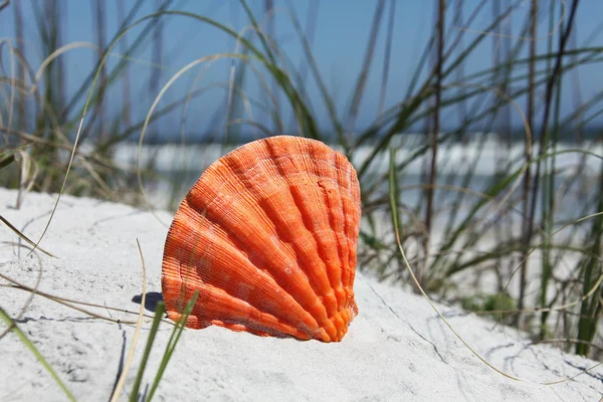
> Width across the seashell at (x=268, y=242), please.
100 millimetres
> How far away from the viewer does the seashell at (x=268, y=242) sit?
399 millimetres
